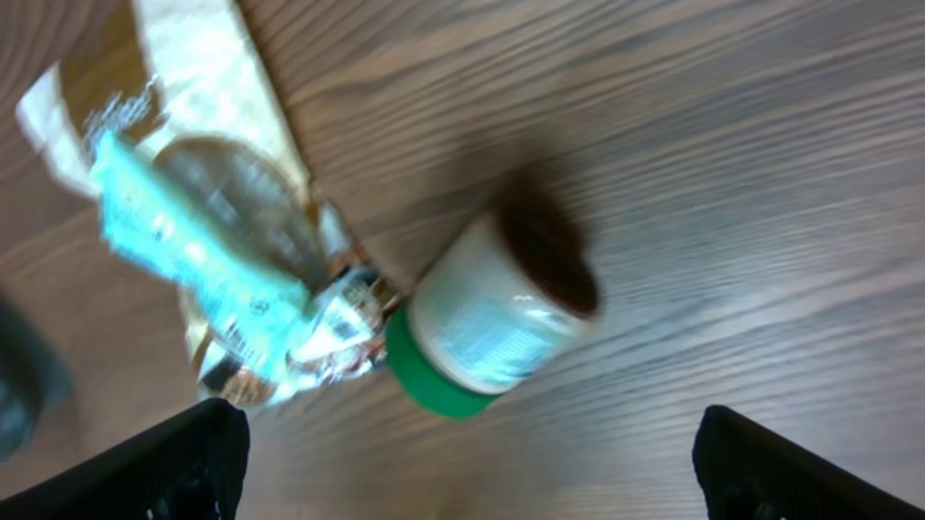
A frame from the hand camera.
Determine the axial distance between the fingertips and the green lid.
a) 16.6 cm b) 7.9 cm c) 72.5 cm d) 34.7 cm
b) 7.9 cm

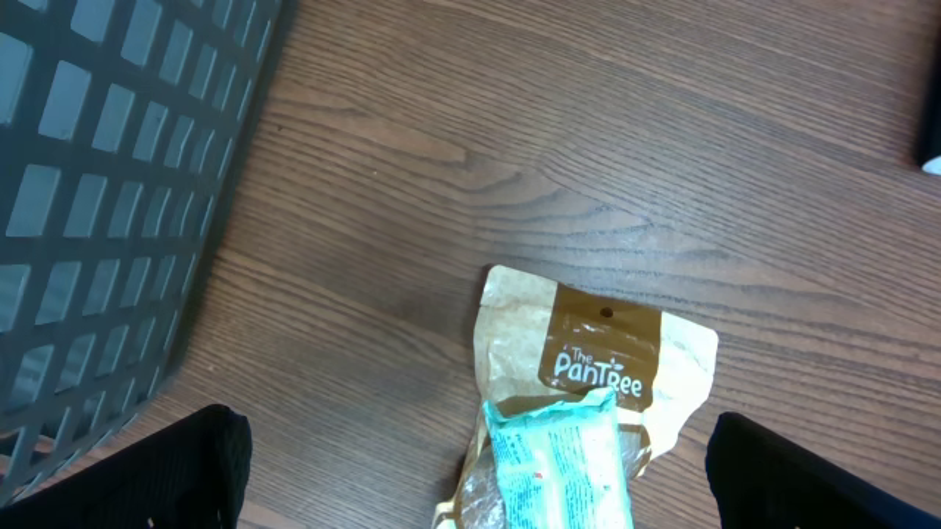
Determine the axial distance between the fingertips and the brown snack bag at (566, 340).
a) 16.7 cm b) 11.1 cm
a) 16.7 cm

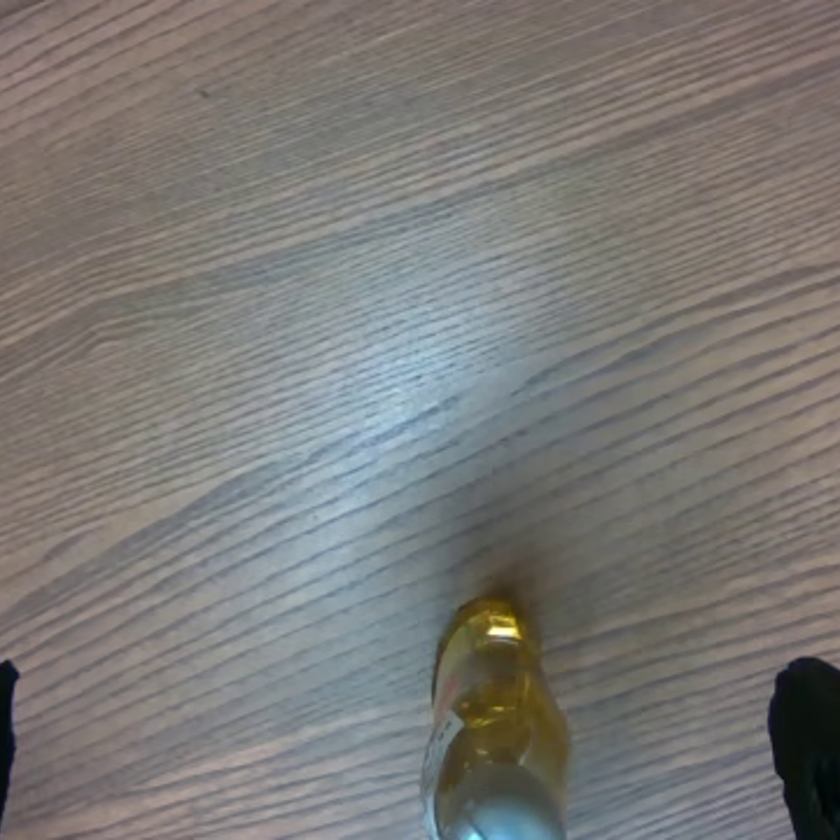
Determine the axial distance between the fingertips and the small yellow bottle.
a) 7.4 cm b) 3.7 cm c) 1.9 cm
a) 7.4 cm

